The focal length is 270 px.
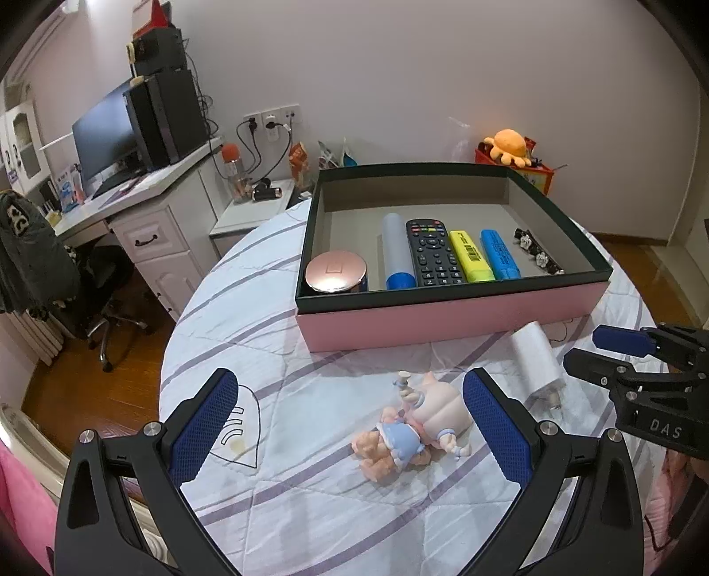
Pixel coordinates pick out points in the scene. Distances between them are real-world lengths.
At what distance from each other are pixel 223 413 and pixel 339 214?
0.997ft

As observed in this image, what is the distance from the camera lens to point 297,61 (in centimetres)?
79.4

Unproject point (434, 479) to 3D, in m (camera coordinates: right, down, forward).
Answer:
(0.053, 0.116, 0.134)

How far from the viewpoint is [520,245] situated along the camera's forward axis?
0.276m

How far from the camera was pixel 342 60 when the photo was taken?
79.6 cm

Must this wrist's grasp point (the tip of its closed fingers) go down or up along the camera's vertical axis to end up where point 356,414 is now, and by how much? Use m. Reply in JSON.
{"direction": "down", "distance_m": 0.049}

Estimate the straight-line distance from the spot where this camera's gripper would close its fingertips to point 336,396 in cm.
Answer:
6.6

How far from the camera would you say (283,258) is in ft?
0.978

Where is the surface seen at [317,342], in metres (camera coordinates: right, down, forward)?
(-0.023, 0.038, 0.204)

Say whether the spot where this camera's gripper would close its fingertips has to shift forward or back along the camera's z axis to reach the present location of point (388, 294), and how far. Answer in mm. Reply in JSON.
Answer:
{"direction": "forward", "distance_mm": 43}

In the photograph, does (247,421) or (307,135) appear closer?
(247,421)

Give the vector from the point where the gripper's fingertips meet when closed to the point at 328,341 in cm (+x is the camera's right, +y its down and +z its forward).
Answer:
(-1.5, 0.3, 7.2)

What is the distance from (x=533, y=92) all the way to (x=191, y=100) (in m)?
1.504

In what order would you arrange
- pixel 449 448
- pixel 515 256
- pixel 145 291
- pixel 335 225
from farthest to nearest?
pixel 145 291
pixel 335 225
pixel 515 256
pixel 449 448

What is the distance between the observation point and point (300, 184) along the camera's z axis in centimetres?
110.5

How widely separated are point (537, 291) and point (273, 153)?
118.8 centimetres

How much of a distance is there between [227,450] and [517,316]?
24.2cm

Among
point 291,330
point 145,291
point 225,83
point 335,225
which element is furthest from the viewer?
point 145,291

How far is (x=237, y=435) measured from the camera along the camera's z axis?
162 mm

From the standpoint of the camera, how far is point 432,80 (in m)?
0.838

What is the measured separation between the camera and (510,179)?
1.067 feet

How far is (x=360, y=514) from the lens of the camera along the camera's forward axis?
12.2 cm

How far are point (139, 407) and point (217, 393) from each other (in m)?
1.281

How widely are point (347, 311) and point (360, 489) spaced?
11.7cm

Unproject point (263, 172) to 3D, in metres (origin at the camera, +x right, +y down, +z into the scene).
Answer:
(-0.390, -0.548, 1.130)

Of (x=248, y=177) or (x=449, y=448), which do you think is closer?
(x=449, y=448)

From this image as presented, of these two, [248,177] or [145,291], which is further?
[145,291]
